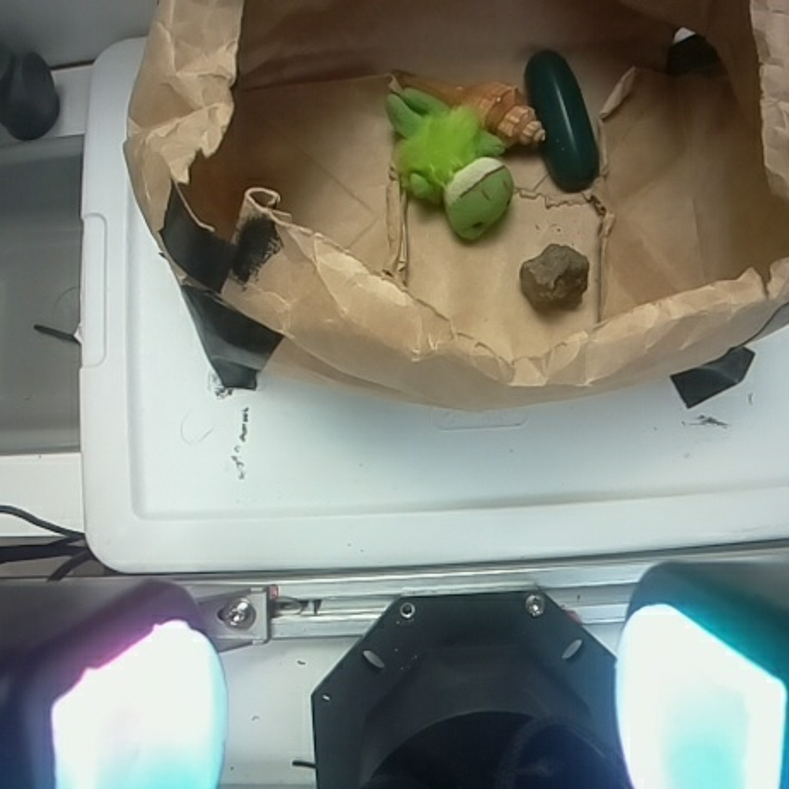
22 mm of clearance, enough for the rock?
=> nope
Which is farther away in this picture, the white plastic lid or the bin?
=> white plastic lid
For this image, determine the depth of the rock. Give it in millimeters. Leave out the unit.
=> 270
